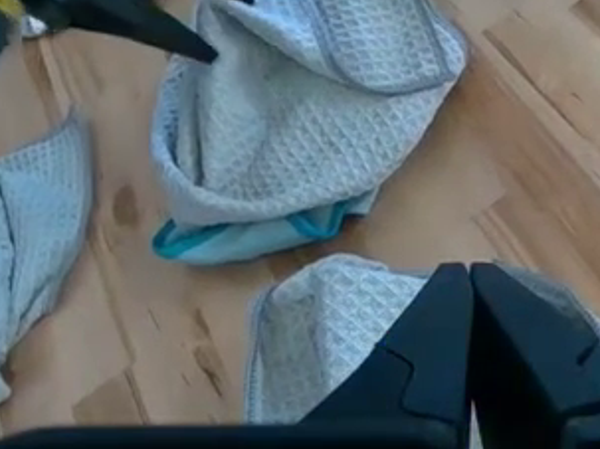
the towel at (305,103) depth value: 340 mm.
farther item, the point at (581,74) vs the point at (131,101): The point at (131,101).
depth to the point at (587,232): 291 mm.
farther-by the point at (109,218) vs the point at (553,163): 120 mm.
